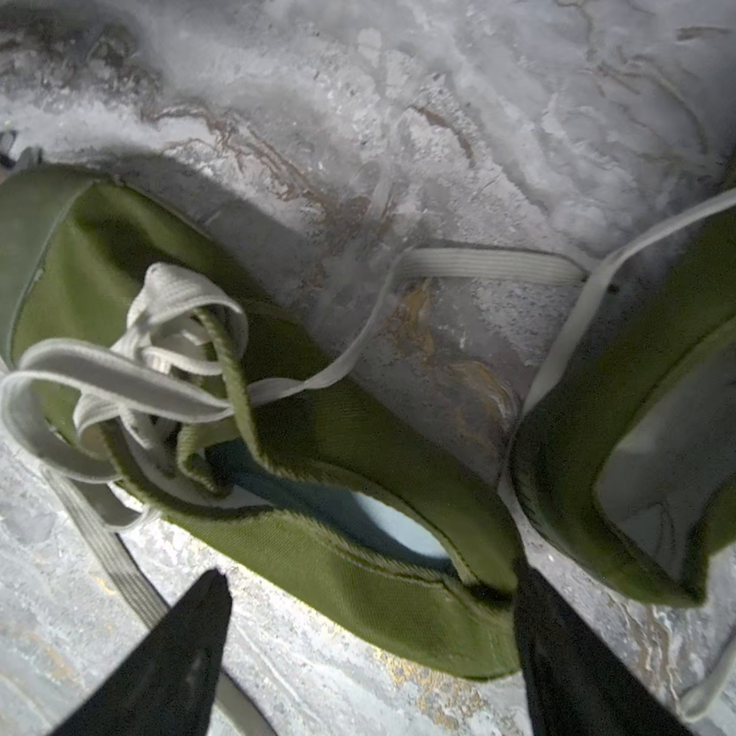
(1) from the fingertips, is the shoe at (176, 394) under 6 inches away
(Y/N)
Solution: Y.
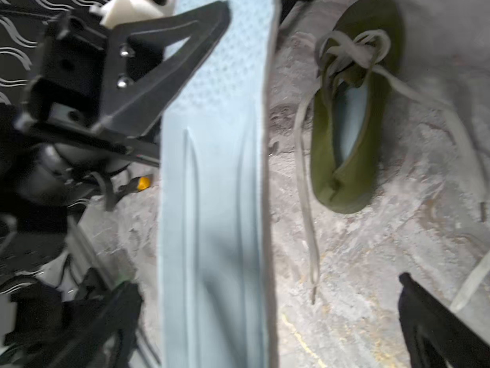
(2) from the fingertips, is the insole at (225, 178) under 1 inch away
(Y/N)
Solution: N.
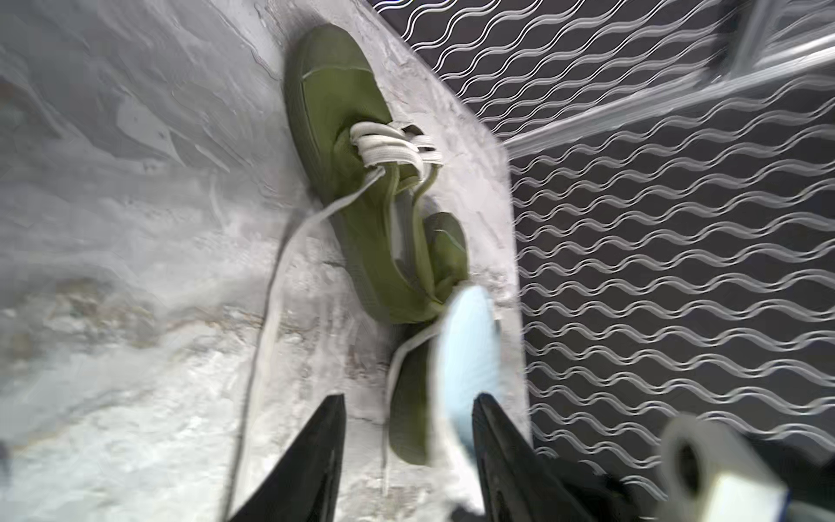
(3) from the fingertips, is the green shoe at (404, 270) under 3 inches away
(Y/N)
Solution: N.
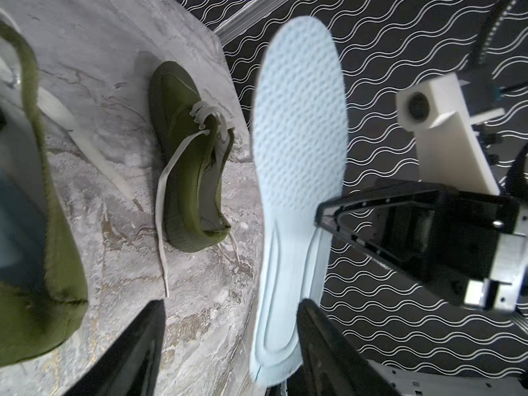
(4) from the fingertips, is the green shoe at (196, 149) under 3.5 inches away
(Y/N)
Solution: N.
